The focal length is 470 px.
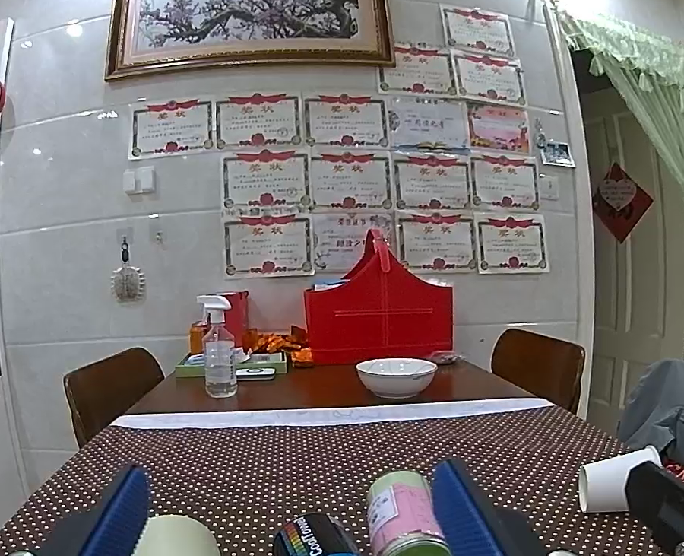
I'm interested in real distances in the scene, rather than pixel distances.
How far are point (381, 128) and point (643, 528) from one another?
4.474 ft

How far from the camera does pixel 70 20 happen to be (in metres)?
1.353

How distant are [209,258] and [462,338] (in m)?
0.864

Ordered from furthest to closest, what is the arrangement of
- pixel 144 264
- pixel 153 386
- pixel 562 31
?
pixel 562 31
pixel 144 264
pixel 153 386

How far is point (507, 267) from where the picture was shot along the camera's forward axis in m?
1.549

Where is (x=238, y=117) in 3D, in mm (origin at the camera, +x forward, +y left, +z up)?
(1436, 321, 528)

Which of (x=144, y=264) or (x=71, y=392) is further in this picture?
(x=144, y=264)

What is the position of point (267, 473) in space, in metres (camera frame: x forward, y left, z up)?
(0.558, 0.094, -0.249)

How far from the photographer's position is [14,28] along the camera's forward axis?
1320 millimetres

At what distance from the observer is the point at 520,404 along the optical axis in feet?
2.708

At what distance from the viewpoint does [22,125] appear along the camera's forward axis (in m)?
1.336

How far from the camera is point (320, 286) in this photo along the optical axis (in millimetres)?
1324

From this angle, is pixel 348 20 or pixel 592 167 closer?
pixel 348 20

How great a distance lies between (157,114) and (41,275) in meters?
0.670

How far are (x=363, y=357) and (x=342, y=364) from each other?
2.51 inches

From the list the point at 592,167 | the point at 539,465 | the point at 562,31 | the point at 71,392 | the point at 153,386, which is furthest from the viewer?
the point at 592,167

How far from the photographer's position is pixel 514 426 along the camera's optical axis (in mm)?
712

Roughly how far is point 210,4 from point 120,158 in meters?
0.640

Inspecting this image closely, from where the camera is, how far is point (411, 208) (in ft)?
4.940

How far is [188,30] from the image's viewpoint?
55.12 inches

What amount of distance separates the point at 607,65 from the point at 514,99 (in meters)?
0.548

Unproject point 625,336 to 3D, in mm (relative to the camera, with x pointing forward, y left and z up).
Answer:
(2206, -1557, -255)

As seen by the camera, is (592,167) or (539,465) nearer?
(539,465)
